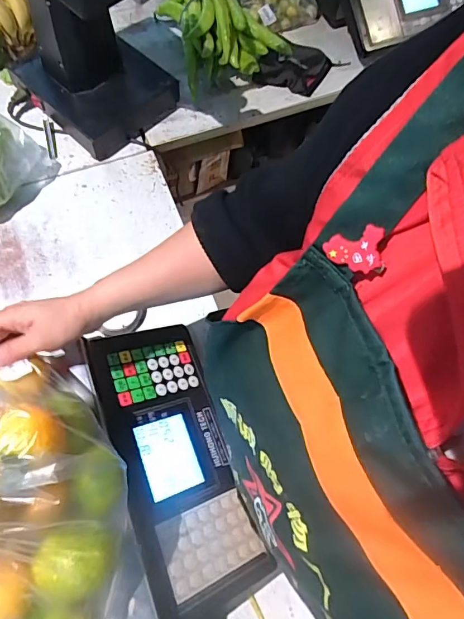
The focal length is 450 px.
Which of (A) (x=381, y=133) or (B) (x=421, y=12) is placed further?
(B) (x=421, y=12)

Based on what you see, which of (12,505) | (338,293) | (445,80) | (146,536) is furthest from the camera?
(146,536)

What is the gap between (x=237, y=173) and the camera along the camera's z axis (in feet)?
3.89

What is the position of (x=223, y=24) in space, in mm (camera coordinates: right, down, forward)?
(-17, -543, 798)

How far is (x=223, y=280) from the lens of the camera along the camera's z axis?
1.552ft

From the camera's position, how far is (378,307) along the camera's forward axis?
0.840ft

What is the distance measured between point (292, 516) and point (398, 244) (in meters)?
0.21

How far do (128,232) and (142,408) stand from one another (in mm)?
324

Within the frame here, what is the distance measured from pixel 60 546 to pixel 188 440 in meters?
0.21

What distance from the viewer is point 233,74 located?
2.768 ft

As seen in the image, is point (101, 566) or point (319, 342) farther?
point (101, 566)

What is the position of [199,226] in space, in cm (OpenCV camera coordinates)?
(-3.5, -8.6, 45.3)

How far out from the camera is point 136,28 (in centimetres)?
90.0

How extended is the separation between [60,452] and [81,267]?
0.39 m

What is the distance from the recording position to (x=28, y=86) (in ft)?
2.51

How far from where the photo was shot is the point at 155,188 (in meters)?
0.77

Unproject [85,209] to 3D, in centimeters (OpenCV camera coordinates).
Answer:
(-25.6, -17.5, 75.0)

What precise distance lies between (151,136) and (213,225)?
460 mm

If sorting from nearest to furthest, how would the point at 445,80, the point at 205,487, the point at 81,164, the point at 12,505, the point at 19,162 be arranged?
the point at 445,80 → the point at 12,505 → the point at 205,487 → the point at 19,162 → the point at 81,164

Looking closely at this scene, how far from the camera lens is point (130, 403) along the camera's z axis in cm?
54.5

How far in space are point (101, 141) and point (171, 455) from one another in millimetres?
546

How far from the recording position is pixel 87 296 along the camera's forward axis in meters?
0.47

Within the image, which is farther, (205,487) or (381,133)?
(205,487)
